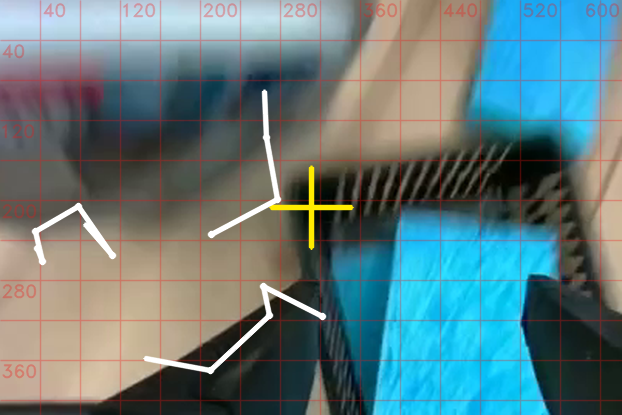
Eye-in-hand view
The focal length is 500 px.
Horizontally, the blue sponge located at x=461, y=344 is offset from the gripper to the right.
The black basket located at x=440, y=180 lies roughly 116mm from the fingertips.
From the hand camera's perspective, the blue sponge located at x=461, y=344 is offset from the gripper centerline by 52mm down.
